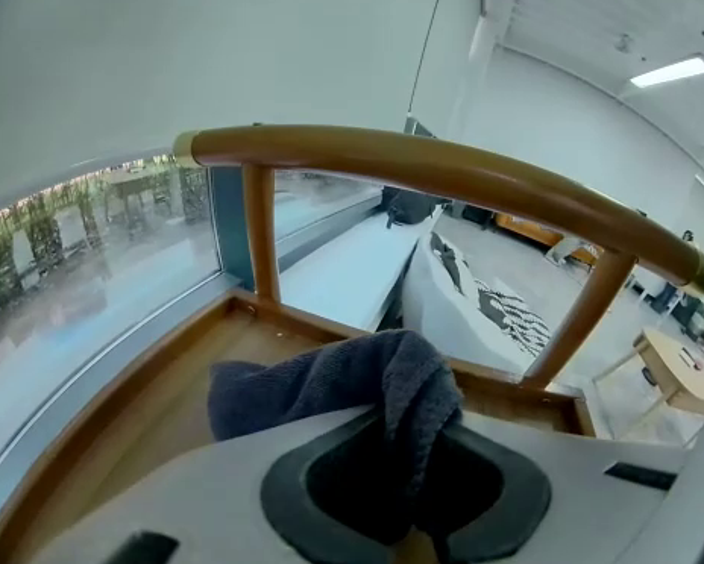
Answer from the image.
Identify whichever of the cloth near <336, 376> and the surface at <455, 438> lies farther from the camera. the cloth near <336, 376>
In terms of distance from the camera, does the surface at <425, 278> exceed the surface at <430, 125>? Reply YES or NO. NO
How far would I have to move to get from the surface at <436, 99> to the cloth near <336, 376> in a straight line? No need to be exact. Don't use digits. seventy-two inches
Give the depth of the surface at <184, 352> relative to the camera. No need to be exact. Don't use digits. six inches
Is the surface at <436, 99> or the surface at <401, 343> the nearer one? the surface at <401, 343>
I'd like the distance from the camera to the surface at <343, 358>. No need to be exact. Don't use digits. four inches
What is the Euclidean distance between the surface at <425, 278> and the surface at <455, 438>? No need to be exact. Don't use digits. thirty inches
